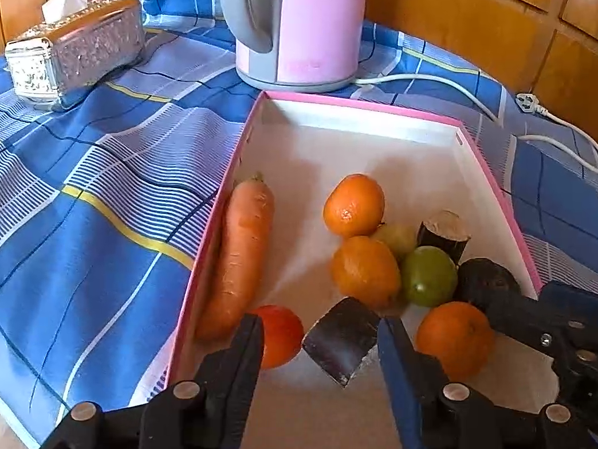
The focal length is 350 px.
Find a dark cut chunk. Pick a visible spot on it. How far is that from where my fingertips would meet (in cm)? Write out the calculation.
Where the fingertips would meet: at (317, 322), depth ~ 13.1 cm
Dark cut chunk: at (342, 339), depth ~ 13.8 cm
Forward = object depth - fingertip depth = 13.8 - 13.1 = 0.7 cm
Right of the fingertips ~ 1.0 cm
Down from the fingertips ~ 0.9 cm
Distance = sqrt(forward**2 + right**2 + down**2) = sqrt(0.7**2 + 1.0**2 + 0.9**2) = 1.5 cm
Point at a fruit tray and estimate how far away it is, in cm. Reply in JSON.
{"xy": [368, 129], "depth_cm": 30.1}
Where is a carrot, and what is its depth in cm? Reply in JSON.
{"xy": [239, 258], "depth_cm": 17.0}
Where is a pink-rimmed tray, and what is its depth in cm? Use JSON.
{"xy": [231, 175], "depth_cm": 21.1}
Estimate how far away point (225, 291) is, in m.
0.160
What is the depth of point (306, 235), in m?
0.214
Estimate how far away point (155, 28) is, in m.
0.471
